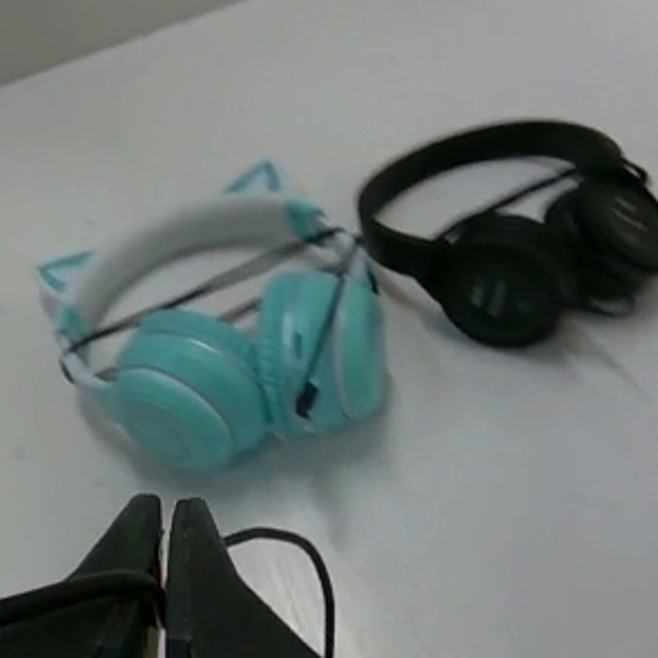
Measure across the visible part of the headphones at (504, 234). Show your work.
Physical span ≈ 13.9 cm
Edges: (398, 271), (645, 187)
Span in pixels = √((645 - 398)² + (271 - 187)²) = 261 px
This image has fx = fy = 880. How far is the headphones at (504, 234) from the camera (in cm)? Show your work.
Depth = focal length · physical span / span in pixels = 880 · 13.9 / 261 = 46.9 cm
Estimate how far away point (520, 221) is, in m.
0.435
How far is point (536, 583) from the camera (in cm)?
38.9
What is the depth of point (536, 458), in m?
0.426
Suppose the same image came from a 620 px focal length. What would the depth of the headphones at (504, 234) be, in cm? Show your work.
Depth = focal length · physical span / span in pixels = 620 · 13.9 / 261 = 33.0 cm
